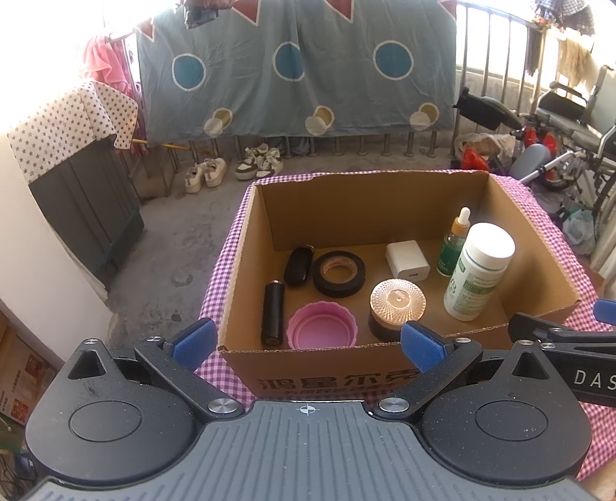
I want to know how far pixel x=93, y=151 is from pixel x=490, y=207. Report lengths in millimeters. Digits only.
1155
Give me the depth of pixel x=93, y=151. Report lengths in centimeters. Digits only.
77.8
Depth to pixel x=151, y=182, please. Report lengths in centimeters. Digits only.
145.5
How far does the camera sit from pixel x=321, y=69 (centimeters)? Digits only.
119.9
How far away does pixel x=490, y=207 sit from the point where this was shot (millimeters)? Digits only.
311
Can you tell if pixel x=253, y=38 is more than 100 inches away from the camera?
No.
